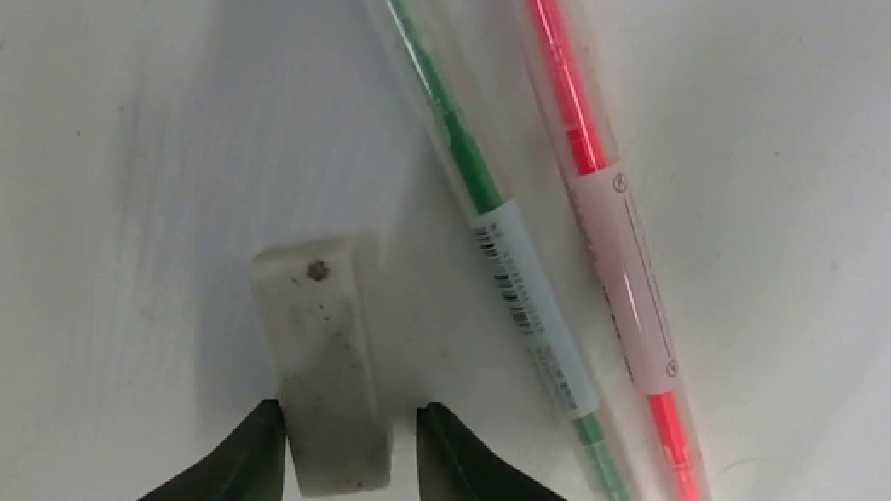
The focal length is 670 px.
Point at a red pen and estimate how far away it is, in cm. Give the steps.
Pixel: (571, 104)
Endpoints: (579, 220), (632, 202)
Span in the image = sqrt((632 - 579)^2 + (220 - 202)^2) = 56 px
True span: about 1.0 cm
Depth = focal length * true span / span in the image = 670 * 1.0 / 56 = 12.0 cm
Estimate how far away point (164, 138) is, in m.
0.128
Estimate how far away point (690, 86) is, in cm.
11.9
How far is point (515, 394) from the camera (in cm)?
14.3
